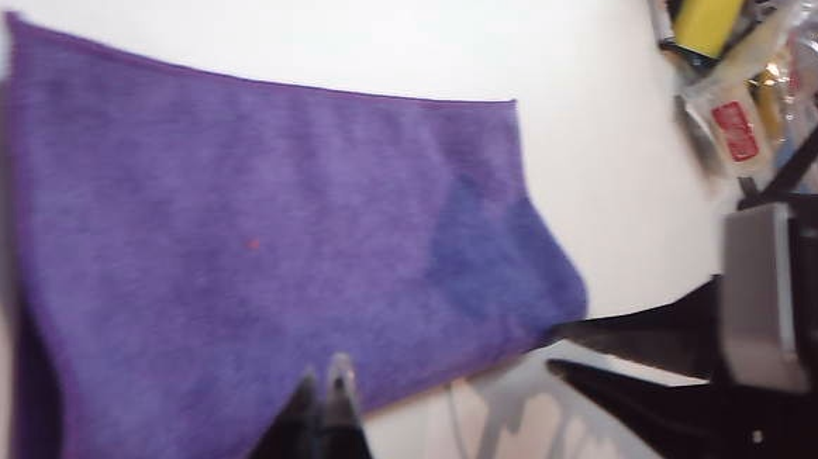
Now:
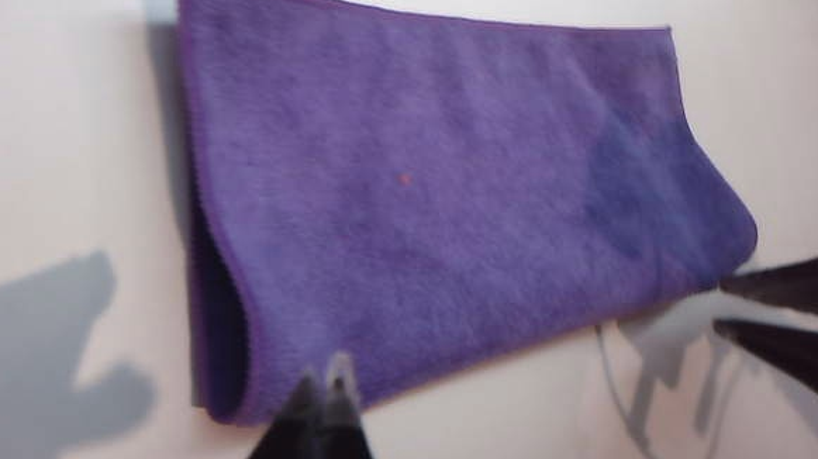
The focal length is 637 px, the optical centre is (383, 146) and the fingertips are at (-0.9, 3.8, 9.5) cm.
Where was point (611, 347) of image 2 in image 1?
[460, 402]
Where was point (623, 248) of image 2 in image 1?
[458, 305]
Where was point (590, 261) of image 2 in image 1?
[427, 319]
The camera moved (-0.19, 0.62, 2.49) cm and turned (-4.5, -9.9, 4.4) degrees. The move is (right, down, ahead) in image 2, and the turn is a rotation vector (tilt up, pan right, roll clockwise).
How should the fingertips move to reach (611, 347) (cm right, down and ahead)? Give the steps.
Same point in image 1: (460, 402)
Lens distortion: small, but the shift is too small to rely on once the turn is undone
Depth: about 32.2 cm
Right of the camera = (x - centre x) * depth / focal length = (611 - 383) * 32.2 / 637 = 11.5 cm
Down from the camera = (y - centre y) * depth / focal length = (347 - 146) * 32.2 / 637 = 10.2 cm
From the fingertips = (right, down, depth) - fingertips = (11.5, 10.2, 32.2) - (-0.9, 3.8, 9.5) = (12.4, 6.4, 22.7) cm
If I closed now, would that point be between the fingertips? no
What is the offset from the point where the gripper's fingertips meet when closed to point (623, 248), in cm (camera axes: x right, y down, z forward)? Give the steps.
Same point in image 1: (458, 305)
Lens distortion: too large to triangulate
Depth: about 31.9 cm
Right of the camera = (x - centre x) * depth / focal length = (623 - 383) * 31.9 / 637 = 12.0 cm
Down from the camera = (y - centre y) * depth / focal length = (248 - 146) * 31.9 / 637 = 5.1 cm
From the fingertips = (right, down, depth) - fingertips = (12.0, 5.1, 31.9) - (-0.9, 3.8, 9.5) = (12.9, 1.3, 22.4) cm
If I closed now, would that point be between the fingertips? no
